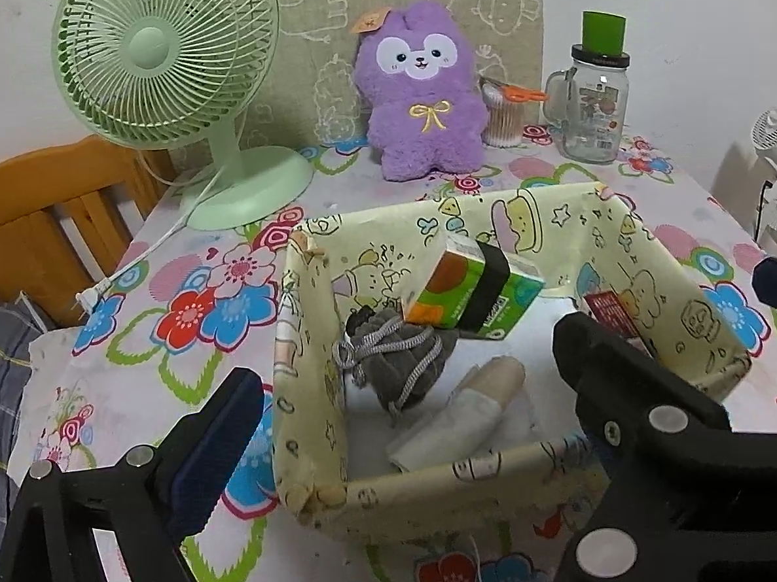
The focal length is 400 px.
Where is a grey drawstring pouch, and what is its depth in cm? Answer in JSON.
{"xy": [398, 359], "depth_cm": 21.6}
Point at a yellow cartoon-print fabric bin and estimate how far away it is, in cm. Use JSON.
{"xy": [309, 392], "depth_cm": 15.4}
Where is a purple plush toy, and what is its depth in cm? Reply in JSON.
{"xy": [421, 91], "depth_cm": 40.5}
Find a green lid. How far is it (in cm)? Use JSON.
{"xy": [603, 34], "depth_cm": 36.6}
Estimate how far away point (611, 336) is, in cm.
8.3
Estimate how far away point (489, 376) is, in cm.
22.0
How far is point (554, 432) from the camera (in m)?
0.206
